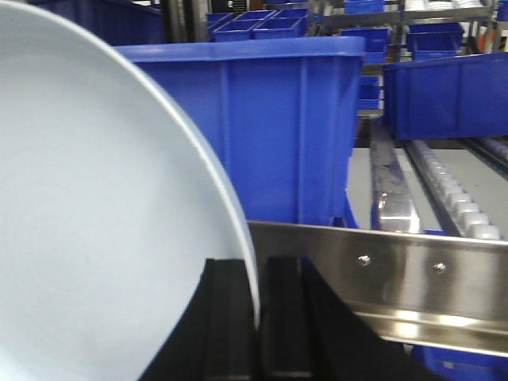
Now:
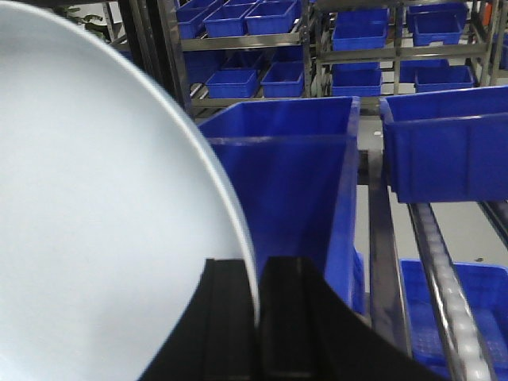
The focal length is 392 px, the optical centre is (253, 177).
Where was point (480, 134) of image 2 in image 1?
[470, 73]
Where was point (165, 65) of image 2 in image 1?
[190, 19]
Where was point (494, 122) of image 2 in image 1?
[481, 62]
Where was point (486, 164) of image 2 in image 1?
[475, 103]
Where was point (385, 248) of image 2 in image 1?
[385, 145]
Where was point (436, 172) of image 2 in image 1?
[431, 110]
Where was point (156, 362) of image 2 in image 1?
on the gripper
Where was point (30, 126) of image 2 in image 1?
out of view
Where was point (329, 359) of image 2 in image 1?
on the gripper
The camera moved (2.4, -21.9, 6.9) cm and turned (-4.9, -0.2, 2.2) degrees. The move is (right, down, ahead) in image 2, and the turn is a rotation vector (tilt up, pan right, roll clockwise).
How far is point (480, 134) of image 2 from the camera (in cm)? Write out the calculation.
Same point in image 1: (470, 73)
Lens distortion: small
Without the rotation = (470, 73) rotated by (4.9, 0.2, -2.2) degrees = (473, 27)
Shift in y = 27 - 134 = -107 px
Pixels from centre = 27 - 177 = -150 px
Depth = (focal length * move down - pixels from centre * move ahead) / shift = (392 * (-21.9) - (-150) * 6.9) / (-107) = (-8584.8 - (-1035)) / (-107) = -7549.8 / (-107) = 70.6 cm
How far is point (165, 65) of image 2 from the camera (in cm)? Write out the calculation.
Same point in image 1: (190, 19)
Lens distortion: small
Without the rotation = (190, 19) rotated by (4.9, 0.2, -2.2) degrees = (182, -19)
Shift in y = -19 - 65 = -84 px
Pixels from centre = -19 - 177 = -196 px
Depth = (focal length * move down - pixels from centre * move ahead) / shift = (392 * (-21.9) - (-196) * 6.9) / (-84) = (-8584.8 - (-1352.4)) / (-84) = -7232.4 / (-84) = 86.1 cm
